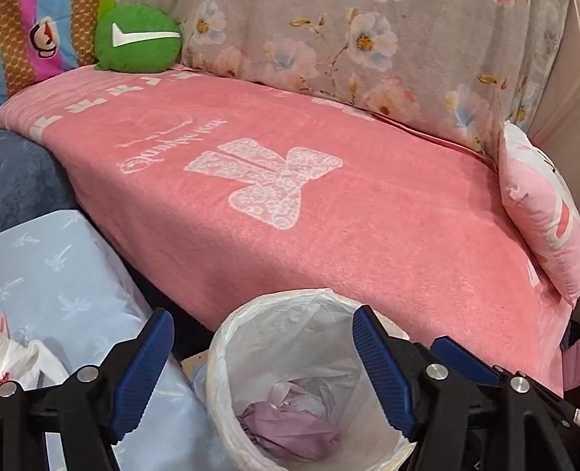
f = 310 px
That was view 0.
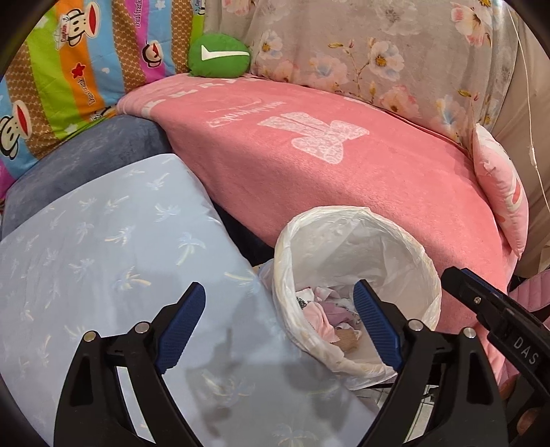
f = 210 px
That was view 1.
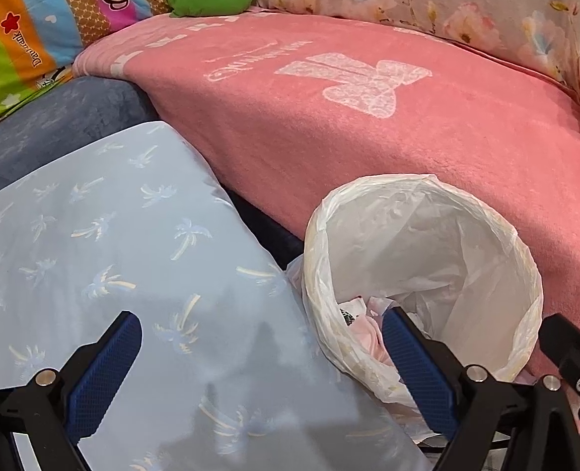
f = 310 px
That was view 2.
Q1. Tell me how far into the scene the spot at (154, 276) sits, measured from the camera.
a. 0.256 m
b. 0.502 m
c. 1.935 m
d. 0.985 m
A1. a

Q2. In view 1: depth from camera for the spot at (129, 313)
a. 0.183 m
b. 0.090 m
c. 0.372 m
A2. a

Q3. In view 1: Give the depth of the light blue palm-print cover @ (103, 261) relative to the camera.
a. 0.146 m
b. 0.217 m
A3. b

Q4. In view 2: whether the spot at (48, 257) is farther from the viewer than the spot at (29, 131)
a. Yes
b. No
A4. b

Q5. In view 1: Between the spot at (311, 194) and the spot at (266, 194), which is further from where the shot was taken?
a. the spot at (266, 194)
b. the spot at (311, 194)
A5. a

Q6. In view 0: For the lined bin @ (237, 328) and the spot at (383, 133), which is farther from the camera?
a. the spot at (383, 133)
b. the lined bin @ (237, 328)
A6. a

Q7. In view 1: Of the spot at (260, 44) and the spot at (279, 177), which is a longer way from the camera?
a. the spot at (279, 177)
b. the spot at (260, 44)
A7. b

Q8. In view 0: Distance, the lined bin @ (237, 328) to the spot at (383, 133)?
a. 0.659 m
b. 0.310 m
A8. a

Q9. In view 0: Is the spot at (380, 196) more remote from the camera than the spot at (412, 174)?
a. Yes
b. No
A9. b

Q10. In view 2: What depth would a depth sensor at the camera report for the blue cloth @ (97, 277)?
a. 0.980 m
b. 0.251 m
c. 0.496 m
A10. b

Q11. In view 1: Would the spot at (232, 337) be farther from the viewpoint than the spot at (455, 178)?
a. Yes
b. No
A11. b

